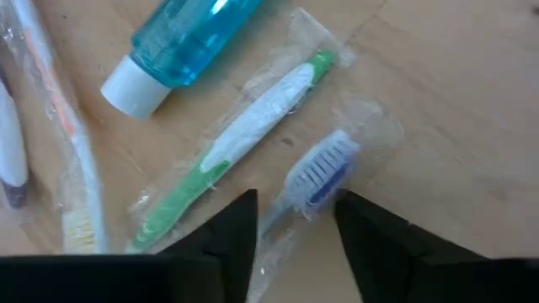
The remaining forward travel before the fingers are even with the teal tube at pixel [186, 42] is 0.6cm.
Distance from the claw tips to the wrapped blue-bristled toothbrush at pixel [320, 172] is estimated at 2.2cm.
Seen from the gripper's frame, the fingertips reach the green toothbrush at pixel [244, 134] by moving 2.0cm left, 2.8cm up and 0.3cm back.
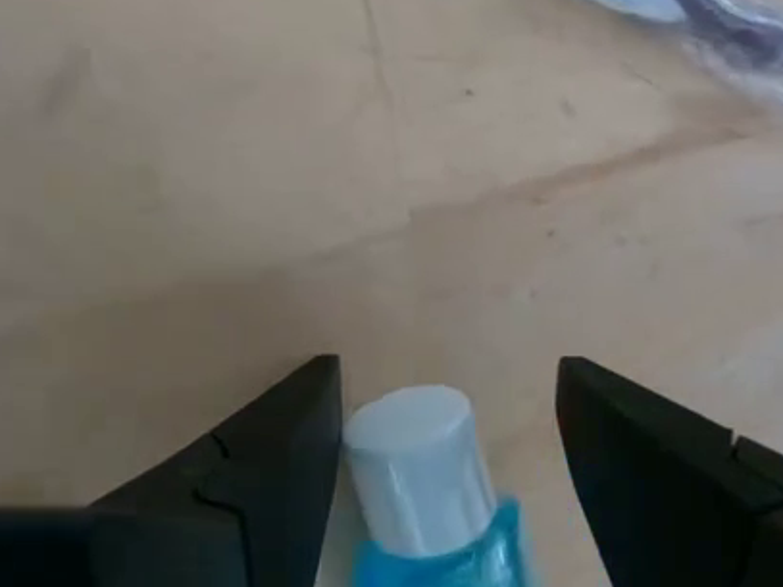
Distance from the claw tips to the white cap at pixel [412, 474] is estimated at 2.0cm.
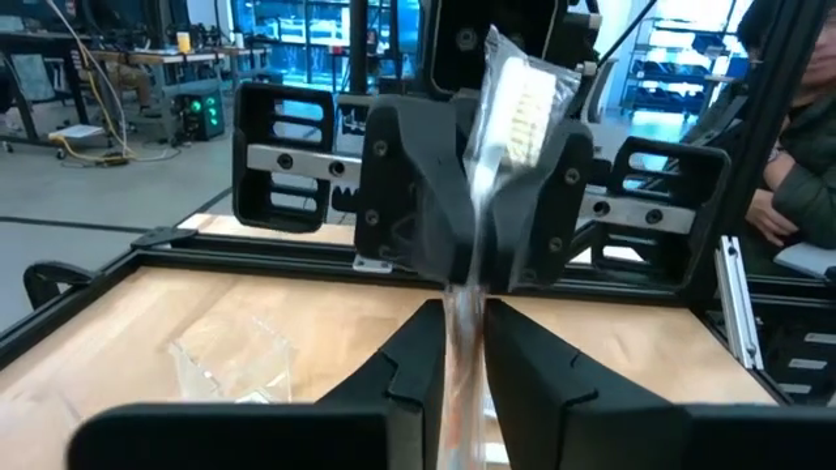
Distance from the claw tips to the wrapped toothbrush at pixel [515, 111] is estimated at 5.7cm.
